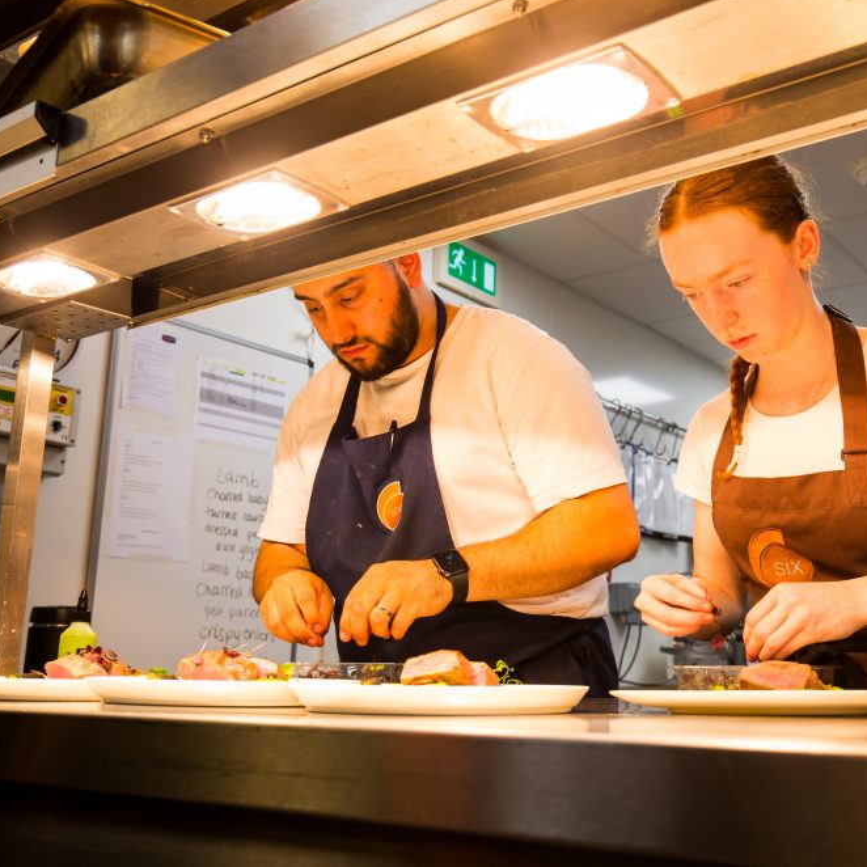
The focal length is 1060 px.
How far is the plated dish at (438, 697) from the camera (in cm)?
106.5
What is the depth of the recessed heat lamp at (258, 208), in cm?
144.4
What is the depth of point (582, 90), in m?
1.154
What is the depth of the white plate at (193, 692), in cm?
119.8
